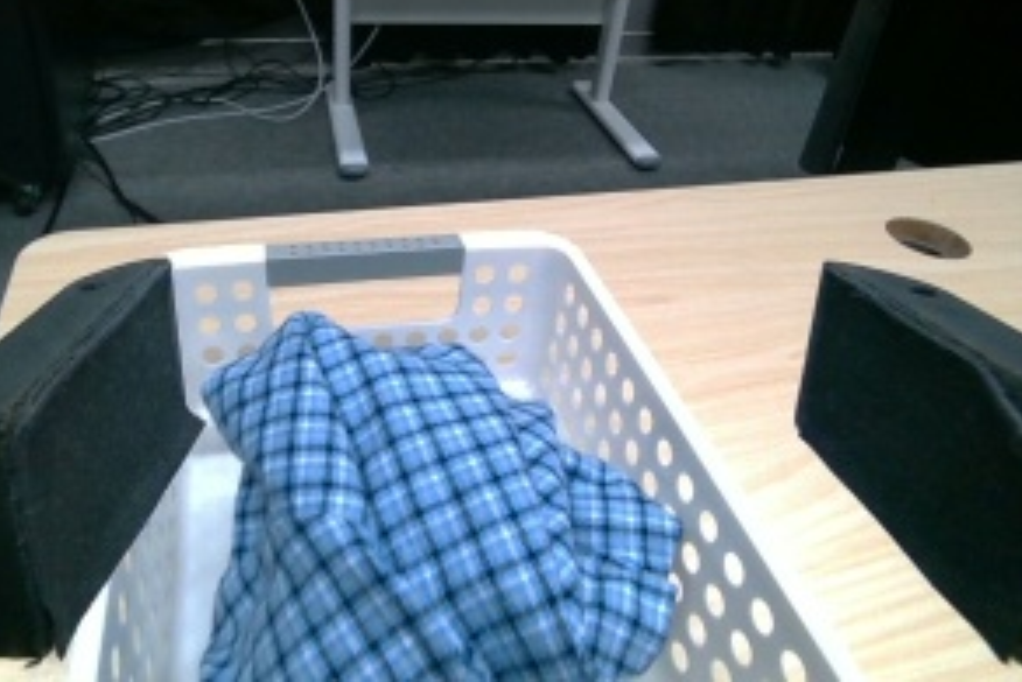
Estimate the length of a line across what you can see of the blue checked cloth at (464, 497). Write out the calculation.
True size ≈ 13.1 cm
Edges: (238, 494), (651, 500)
Size in pixels = √((651 - 238)² + (500 - 494)²) = 413 px
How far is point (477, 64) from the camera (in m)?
2.492
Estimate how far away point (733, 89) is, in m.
2.460
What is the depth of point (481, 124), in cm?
212.2
